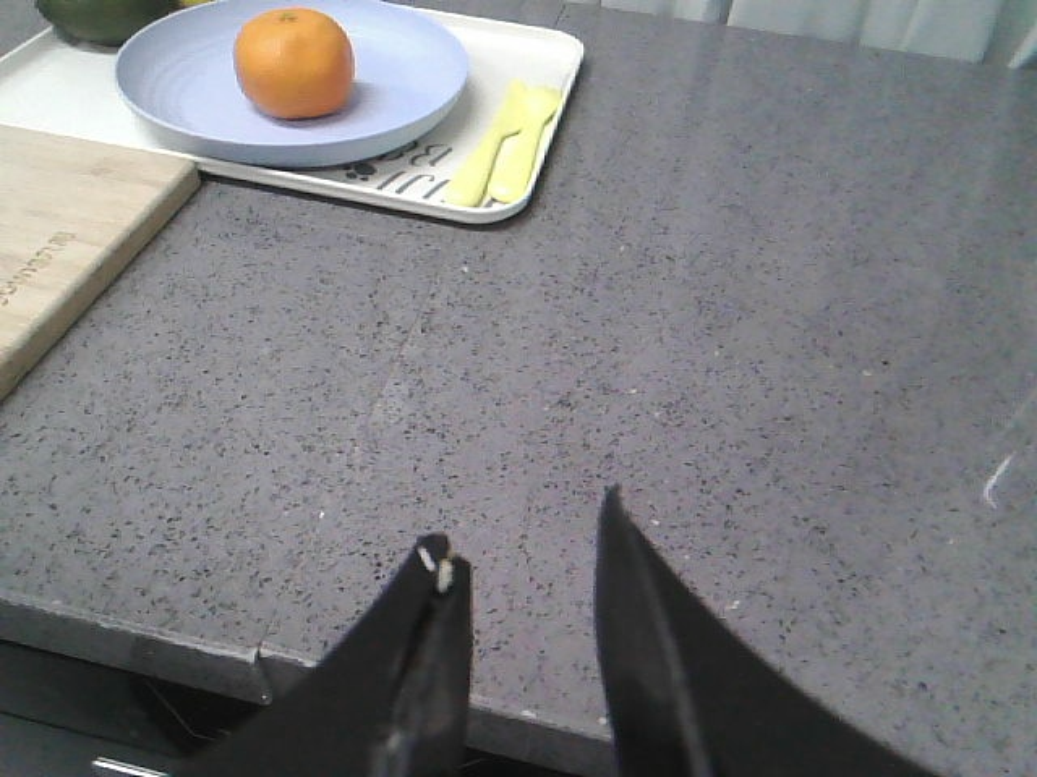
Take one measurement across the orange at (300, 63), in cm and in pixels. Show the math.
Physical span ≈ 7.2 cm
Edges: (235, 63), (354, 63)
Span in the image = 354 − 235 = 119 px
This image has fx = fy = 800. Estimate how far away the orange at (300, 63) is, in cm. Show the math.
Distance = focal length × physical span / span in the image = 800 × 7.2 / 119 = 48.4 cm
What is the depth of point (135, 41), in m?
0.543
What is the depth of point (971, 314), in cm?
43.3
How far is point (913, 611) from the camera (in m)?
0.305
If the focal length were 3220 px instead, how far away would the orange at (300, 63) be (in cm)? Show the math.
Distance = focal length × physical span / span in the image = 3220 × 7.2 / 119 = 194.8 cm
